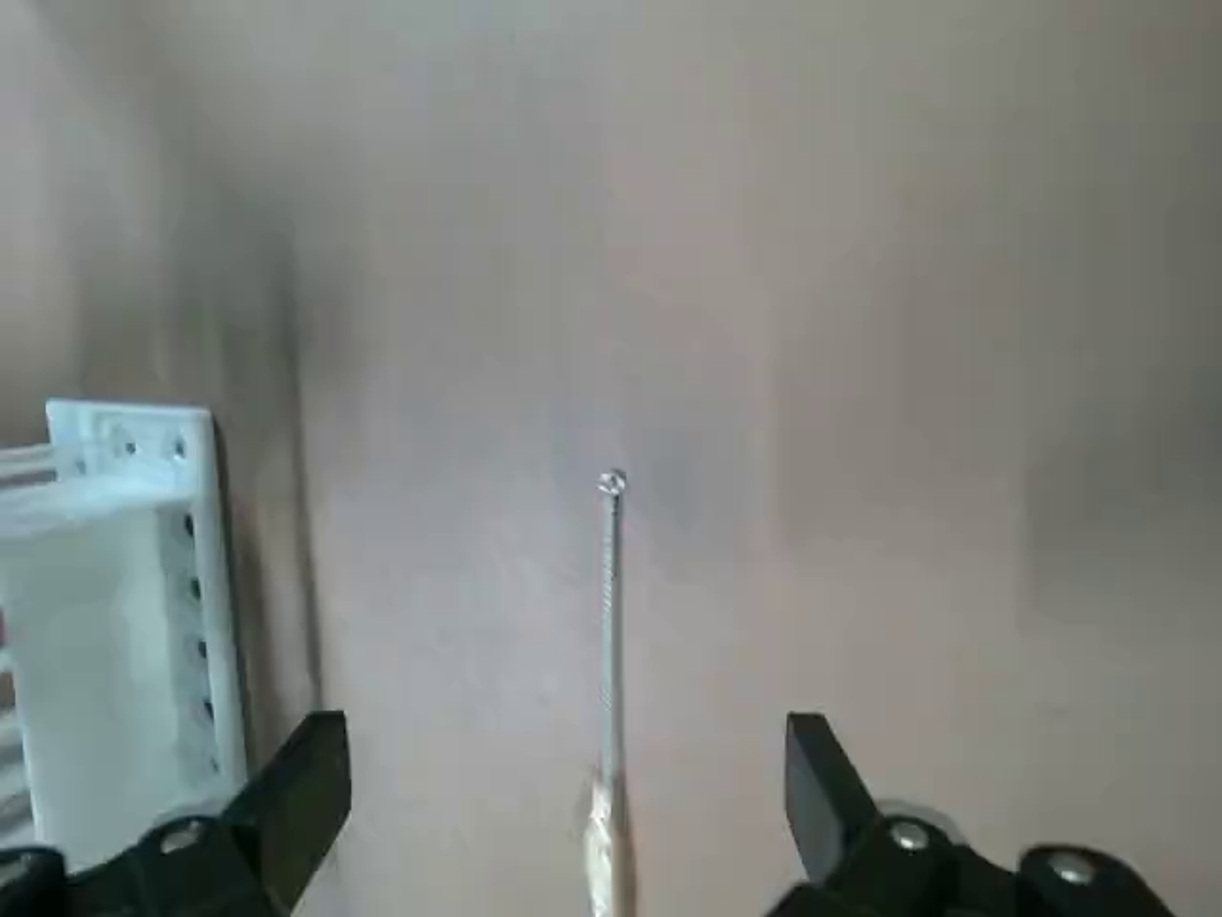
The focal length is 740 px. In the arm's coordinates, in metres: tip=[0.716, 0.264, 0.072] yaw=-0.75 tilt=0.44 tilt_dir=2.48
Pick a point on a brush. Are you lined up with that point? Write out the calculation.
Brush: pixel (608, 633)
Where the gripper would land: (687, 611)
Offset right in the picture ≈ -0.027 m
Offset up in the picture ≈ -0.011 m
Picture right, in the arm's axes = (cos(yaw), sin(yaw)) = (cos(-0.75), sin(-0.75)) = (0.732, -0.682)
Picture up, in the arm's axes = (-sin(yaw), cos(yaw)) = (0.682, 0.732)
Move = offset right · picture right + offset up · picture up = -0.027 · (0.732, -0.682) + (-0.011) · (0.682, 0.732) = (-0.027, 0.010) m
Target = tip + move = (0.716, 0.264) + (-0.027, 0.010) = (0.689, 0.274) m
Distance to move = √((-0.027)² + 0.010²) = 0.029 m
Lined up (within 0.02 m)? 0.029 ≥ 0.02, so no
